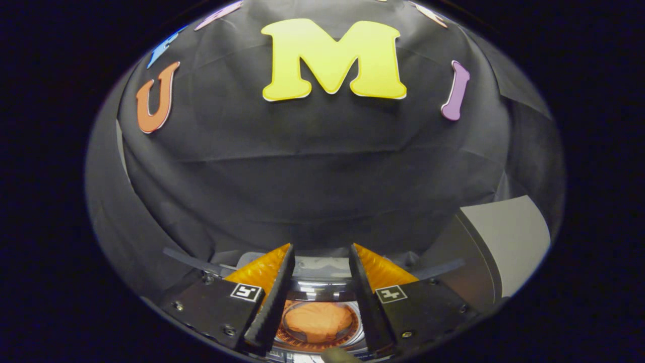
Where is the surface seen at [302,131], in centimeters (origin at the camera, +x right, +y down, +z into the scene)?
(-5.5, -13.3, 34.2)

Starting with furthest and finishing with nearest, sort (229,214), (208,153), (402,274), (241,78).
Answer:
(229,214) → (208,153) → (241,78) → (402,274)

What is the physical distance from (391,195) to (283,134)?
37.0cm

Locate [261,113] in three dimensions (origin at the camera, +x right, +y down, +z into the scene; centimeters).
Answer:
(-14.5, -17.8, 30.5)

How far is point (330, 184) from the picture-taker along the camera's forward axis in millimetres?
435

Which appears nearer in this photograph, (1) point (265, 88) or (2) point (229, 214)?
(1) point (265, 88)

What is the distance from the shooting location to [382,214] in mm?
511

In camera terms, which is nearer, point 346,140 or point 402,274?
point 402,274

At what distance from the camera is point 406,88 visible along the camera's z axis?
0.29 meters

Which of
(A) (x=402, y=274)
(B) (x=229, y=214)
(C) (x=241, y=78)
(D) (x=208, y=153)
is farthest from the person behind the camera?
(B) (x=229, y=214)

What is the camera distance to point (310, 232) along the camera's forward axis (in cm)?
52.8

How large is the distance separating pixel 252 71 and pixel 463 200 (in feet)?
2.80

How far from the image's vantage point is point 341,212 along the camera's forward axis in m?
0.49

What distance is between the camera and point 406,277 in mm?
81

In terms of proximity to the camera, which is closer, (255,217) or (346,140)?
(346,140)

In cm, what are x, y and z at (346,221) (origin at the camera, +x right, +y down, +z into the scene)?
(6.3, 14.2, 51.4)

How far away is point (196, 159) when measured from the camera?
0.35 metres

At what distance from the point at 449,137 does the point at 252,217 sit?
0.70 m

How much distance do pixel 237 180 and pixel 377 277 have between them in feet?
1.43

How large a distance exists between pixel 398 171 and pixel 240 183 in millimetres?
450

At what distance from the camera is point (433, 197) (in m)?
0.49

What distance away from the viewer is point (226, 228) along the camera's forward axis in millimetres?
508

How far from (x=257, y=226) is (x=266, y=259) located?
17.60 inches
